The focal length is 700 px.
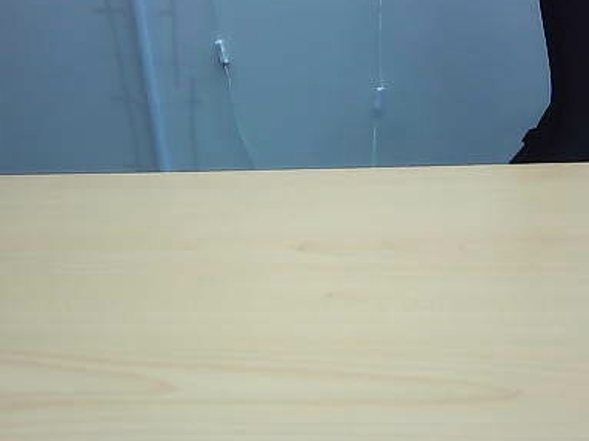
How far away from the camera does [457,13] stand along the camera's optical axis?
1.893m

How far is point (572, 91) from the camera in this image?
1.293m

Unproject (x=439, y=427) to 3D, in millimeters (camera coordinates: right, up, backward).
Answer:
(76, -109, -363)

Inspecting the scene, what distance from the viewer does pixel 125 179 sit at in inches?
29.77

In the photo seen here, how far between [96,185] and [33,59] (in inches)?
59.25

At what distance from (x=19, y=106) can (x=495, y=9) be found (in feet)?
4.595

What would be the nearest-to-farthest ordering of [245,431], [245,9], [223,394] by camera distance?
[245,431] → [223,394] → [245,9]

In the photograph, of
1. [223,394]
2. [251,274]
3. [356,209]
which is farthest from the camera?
[356,209]

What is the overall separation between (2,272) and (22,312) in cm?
7.8

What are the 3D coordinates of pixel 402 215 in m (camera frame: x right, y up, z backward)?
(0.096, 0.004, -0.626)

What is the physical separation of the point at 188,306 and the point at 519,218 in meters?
0.298

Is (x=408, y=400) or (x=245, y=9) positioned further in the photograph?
(x=245, y=9)

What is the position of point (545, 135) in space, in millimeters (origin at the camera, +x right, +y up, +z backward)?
(537, 180, -1507)

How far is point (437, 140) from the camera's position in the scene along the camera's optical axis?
2040mm

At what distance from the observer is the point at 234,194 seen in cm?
69.8

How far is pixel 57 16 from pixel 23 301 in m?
1.697

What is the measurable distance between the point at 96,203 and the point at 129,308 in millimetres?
223

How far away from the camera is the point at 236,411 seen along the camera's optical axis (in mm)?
384

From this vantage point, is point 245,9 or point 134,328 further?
point 245,9

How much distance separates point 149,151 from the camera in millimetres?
2162

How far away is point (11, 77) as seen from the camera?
6.920 ft

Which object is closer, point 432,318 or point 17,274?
point 432,318

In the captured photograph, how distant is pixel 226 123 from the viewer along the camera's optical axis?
6.883 ft
